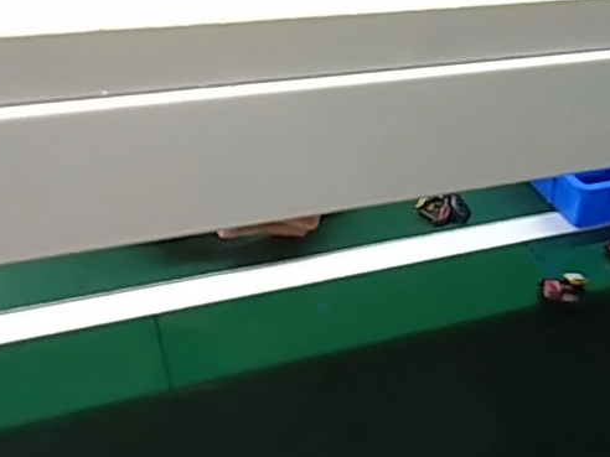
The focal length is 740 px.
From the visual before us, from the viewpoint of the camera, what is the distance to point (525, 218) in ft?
2.804

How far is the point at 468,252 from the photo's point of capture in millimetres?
791

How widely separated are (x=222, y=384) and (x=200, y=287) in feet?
0.405

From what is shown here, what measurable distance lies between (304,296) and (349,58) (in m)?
0.564

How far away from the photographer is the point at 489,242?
810 mm

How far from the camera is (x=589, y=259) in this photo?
78.8 cm

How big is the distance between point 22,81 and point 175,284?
59.1cm

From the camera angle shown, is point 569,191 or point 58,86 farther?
point 569,191

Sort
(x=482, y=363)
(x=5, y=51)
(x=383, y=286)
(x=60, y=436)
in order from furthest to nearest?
(x=383, y=286)
(x=482, y=363)
(x=60, y=436)
(x=5, y=51)

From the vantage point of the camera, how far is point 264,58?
18.4 cm

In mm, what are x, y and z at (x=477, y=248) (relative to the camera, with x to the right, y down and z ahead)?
(191, 22, 799)

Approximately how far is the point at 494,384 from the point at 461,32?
1.716 ft

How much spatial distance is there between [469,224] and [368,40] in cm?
67.9

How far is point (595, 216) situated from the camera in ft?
2.706

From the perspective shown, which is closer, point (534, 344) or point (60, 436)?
point (60, 436)

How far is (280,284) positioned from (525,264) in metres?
0.261

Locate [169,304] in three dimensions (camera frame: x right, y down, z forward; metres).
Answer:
(-0.128, 0.073, 0.728)

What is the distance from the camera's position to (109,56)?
0.173 m

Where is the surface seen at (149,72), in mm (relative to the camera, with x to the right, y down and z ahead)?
(-36, -37, 178)

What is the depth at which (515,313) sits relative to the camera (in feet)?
2.356

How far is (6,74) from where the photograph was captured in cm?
16.9

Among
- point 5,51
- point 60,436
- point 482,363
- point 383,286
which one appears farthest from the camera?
point 383,286
